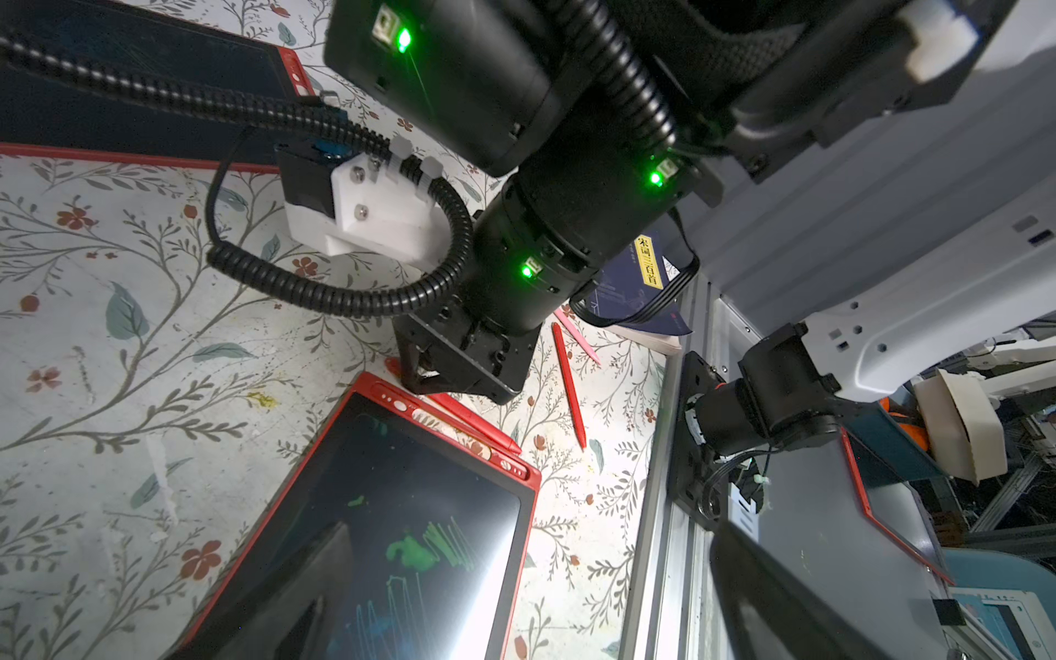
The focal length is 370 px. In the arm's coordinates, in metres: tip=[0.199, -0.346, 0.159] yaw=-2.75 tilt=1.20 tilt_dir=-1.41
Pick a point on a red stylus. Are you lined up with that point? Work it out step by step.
Red stylus: at (458, 412)
Where the gripper would land if lowered straight down: (388, 589)
Error right in the image ≈ 0.024 m
Error up in the image ≈ 0.098 m
Image right, in the arm's axes = (cos(yaw), sin(yaw)) = (cos(-2.75), sin(-2.75)) = (-0.924, -0.382)
Image up, in the arm's axes = (-sin(yaw), cos(yaw)) = (0.382, -0.924)
Move = error right × image right + error up × image up = 0.024 × (-0.924, -0.382) + 0.098 × (0.382, -0.924) = (0.015, -0.100) m
Target = tip + move = (0.199, -0.346) + (0.015, -0.100) = (0.214, -0.446) m
Distance to move = √(0.015² + (-0.100)²) = 0.101 m
Lined up (within 0.02 m)? 0.101 ≥ 0.02, so no
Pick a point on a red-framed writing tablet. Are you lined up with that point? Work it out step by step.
Red-framed writing tablet: at (400, 513)
Where the gripper would land if lowered straight down: (388, 589)
Error right in the image ≈ -0.002 m
Error up in the image ≈ 0.034 m
Image right, in the arm's axes = (cos(yaw), sin(yaw)) = (cos(-2.75), sin(-2.75)) = (-0.924, -0.382)
Image up, in the arm's axes = (-sin(yaw), cos(yaw)) = (0.382, -0.924)
Move = error right × image right + error up × image up = -0.002 × (-0.924, -0.382) + 0.034 × (0.382, -0.924) = (0.015, -0.031) m
Target = tip + move = (0.199, -0.346) + (0.015, -0.031) = (0.214, -0.377) m
Distance to move = √(0.015² + (-0.031)²) = 0.034 m
Lined up (within 0.02 m)? 0.034 ≥ 0.02, so no
